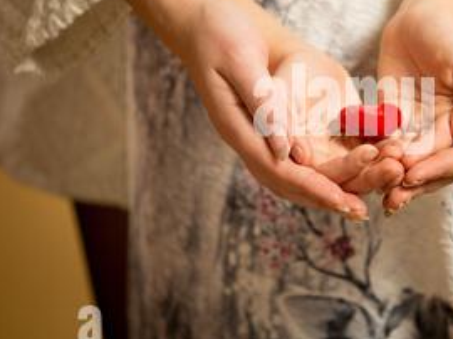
Prompt: For this image, determine the depth of the red heart. A rough figure will do.
Response: Close to 30 inches.

